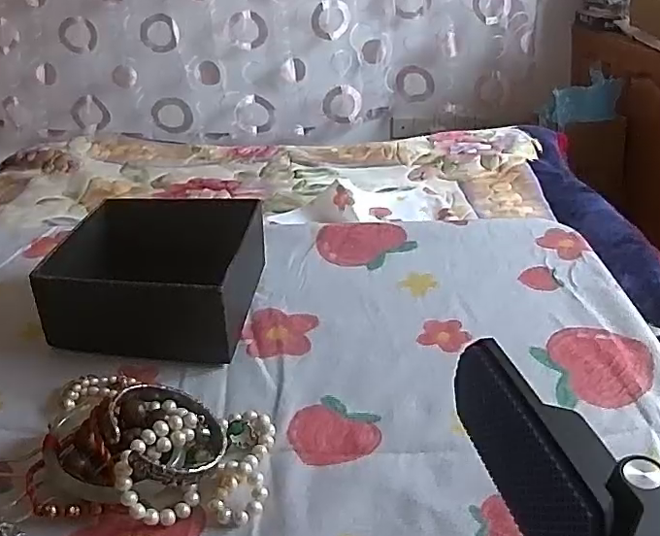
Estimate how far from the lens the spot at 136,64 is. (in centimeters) 209.1
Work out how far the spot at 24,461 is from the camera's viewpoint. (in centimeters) 27.8
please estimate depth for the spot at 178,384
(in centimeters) 34.4
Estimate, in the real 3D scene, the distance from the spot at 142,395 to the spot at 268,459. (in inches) 2.8
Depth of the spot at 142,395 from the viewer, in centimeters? 29.1
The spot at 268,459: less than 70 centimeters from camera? yes
